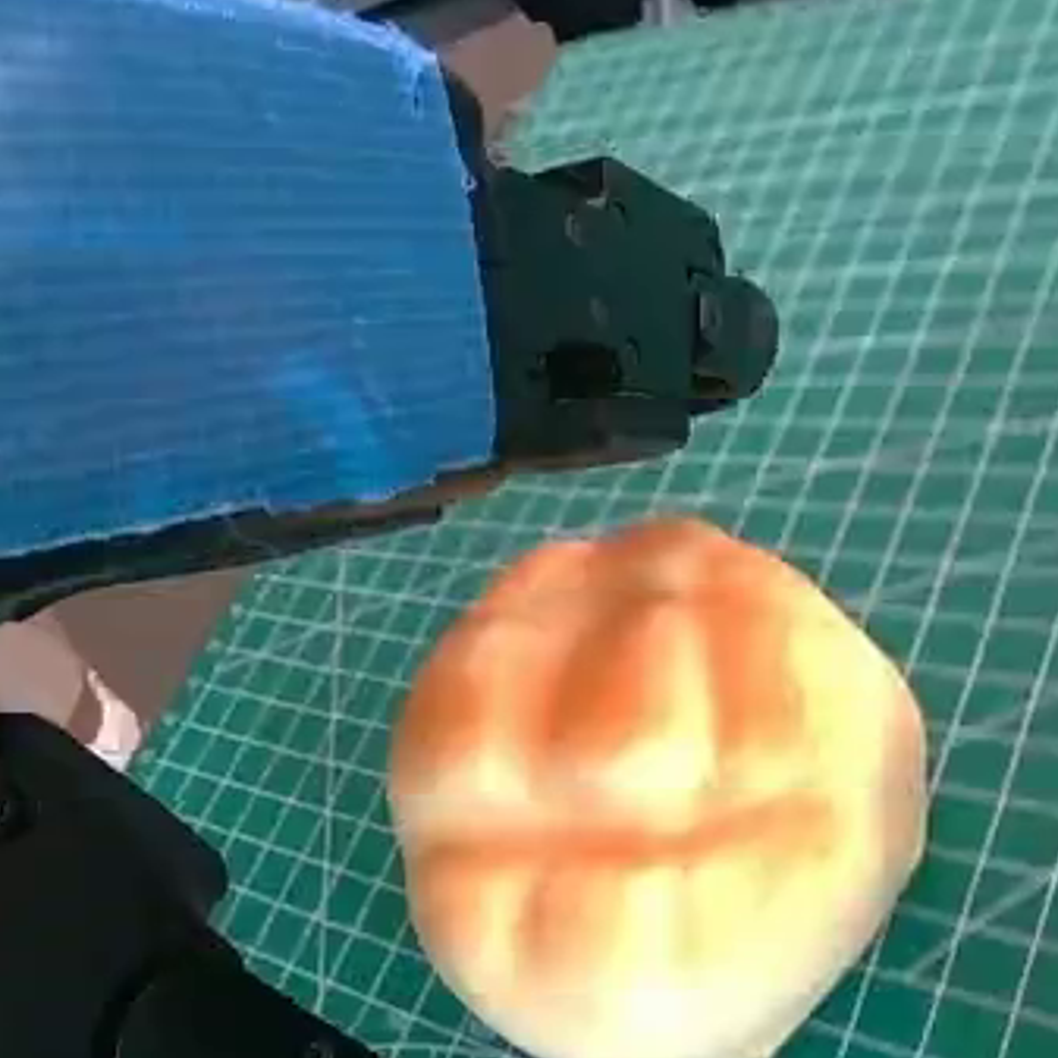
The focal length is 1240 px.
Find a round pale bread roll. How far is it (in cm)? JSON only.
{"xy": [657, 795], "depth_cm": 15.3}
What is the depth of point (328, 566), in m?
0.28
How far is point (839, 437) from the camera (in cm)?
22.6
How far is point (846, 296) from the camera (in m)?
0.24
